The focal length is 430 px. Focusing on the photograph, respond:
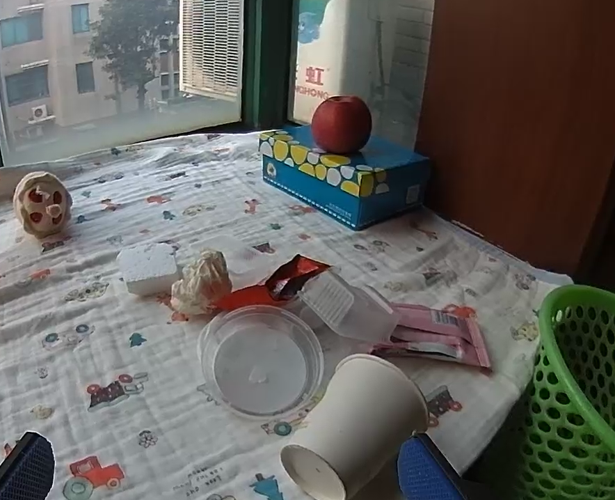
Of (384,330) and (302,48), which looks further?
(302,48)

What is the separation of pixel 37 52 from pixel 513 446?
889 mm

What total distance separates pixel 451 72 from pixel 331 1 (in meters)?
0.642

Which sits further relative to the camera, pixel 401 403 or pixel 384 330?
pixel 384 330

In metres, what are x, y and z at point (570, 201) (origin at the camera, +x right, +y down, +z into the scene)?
(0.356, -0.077, 0.497)

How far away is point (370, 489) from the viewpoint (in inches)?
10.03

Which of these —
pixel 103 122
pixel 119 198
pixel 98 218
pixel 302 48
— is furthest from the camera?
pixel 302 48

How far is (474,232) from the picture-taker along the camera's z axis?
621mm

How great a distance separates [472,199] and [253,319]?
1.359 feet

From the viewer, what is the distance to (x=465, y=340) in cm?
37.6

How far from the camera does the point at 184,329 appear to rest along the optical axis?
1.250 ft

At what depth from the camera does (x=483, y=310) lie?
447 mm

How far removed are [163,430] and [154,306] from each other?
0.154 meters

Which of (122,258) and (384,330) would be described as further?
(122,258)

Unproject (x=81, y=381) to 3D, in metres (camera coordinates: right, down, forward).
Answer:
(-0.185, 0.106, 0.306)

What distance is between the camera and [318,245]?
0.539 metres

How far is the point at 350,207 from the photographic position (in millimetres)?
575

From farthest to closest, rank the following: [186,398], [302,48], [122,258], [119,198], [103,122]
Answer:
1. [302,48]
2. [103,122]
3. [119,198]
4. [122,258]
5. [186,398]

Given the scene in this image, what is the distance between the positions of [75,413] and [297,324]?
0.193 metres

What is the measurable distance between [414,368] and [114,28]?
0.758m

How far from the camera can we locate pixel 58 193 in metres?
0.497

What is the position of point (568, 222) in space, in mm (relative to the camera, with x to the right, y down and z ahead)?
(357, -50, 507)

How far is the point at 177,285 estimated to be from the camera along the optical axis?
0.378 metres
